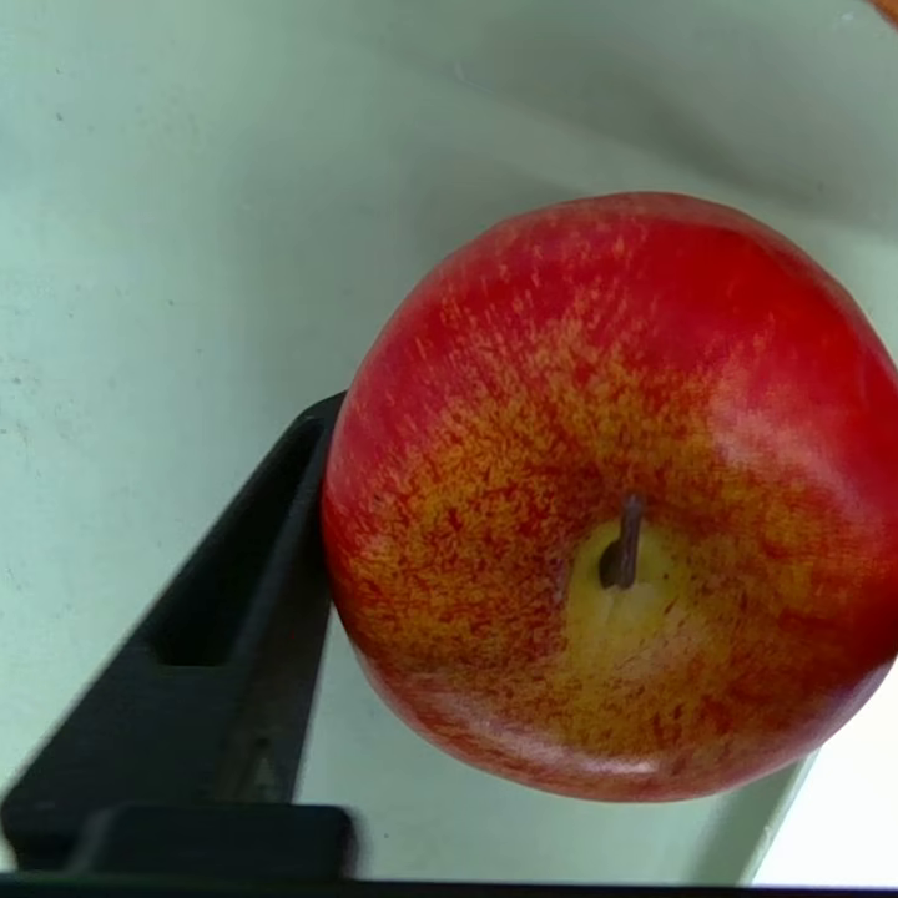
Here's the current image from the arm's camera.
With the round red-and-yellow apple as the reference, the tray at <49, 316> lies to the left in the picture.
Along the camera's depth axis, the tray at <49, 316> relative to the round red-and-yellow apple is farther.
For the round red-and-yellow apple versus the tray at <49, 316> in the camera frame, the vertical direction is down.
